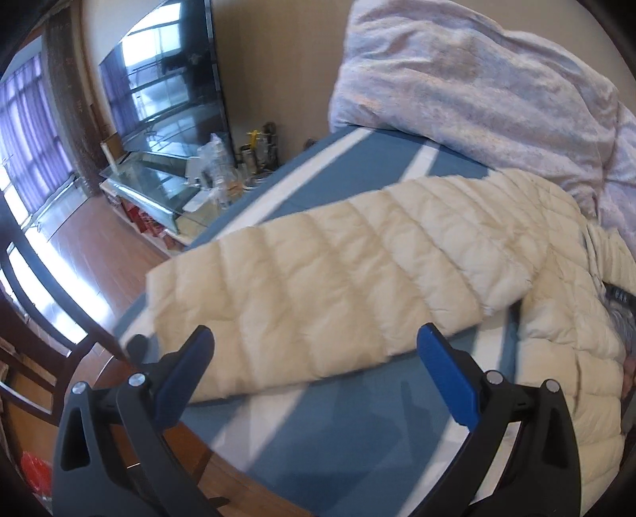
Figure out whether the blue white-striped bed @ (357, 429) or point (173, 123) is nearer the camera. the blue white-striped bed @ (357, 429)
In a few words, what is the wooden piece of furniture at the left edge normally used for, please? Sitting on
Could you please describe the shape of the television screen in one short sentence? The television screen is a flat rectangle.
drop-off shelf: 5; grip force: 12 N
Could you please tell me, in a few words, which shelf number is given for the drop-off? Shelf 5
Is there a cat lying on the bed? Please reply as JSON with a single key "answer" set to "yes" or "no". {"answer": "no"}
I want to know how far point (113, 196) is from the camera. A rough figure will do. 1217 millimetres
